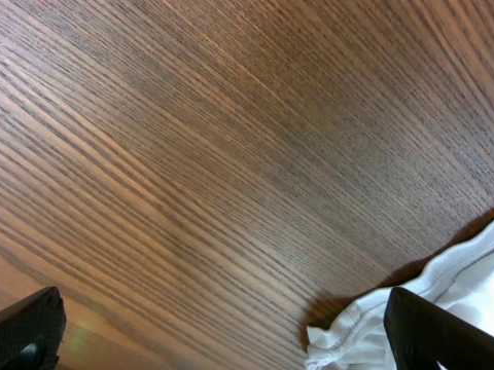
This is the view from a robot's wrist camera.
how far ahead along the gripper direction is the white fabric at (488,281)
roughly 8.1 cm
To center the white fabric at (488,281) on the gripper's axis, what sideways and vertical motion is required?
right 15.6 cm, down 6.5 cm
